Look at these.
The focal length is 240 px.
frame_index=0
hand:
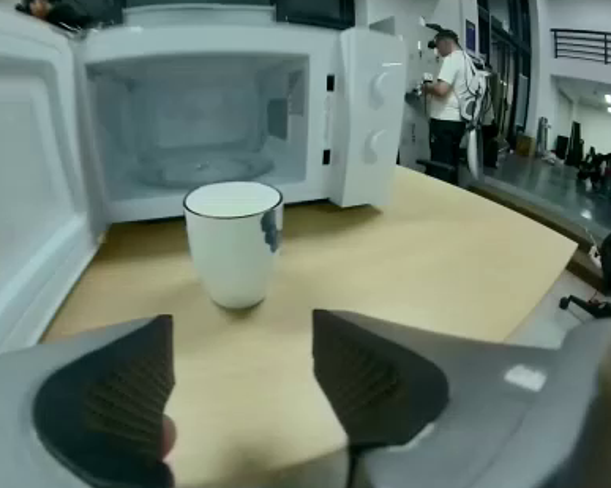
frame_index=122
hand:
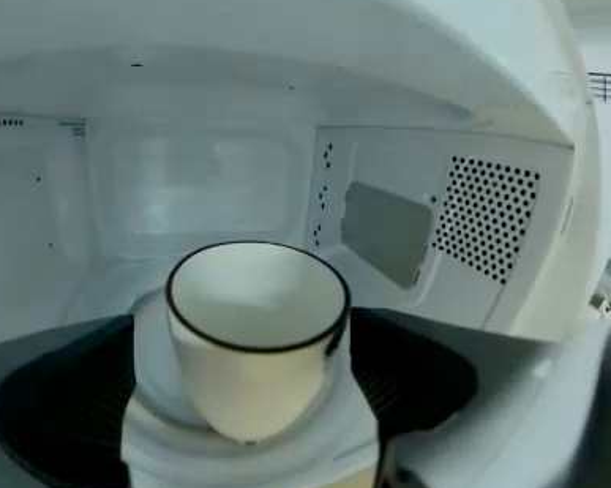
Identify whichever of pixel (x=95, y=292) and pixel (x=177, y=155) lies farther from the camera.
pixel (x=177, y=155)
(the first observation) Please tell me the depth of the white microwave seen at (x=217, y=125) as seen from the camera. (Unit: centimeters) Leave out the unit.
48.2
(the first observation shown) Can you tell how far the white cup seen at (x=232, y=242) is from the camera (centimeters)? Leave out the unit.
17.8
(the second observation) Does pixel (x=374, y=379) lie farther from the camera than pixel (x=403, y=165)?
no
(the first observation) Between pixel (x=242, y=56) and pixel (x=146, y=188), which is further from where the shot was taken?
pixel (x=146, y=188)
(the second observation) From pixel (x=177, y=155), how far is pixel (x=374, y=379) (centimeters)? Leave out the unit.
26.1
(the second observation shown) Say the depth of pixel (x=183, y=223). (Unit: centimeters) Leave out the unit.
26.3
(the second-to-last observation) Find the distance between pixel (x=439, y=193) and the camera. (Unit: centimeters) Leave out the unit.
53.0
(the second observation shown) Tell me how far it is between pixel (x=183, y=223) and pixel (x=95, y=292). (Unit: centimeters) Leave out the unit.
13.1
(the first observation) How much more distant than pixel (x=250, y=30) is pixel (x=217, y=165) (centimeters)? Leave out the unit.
22.6
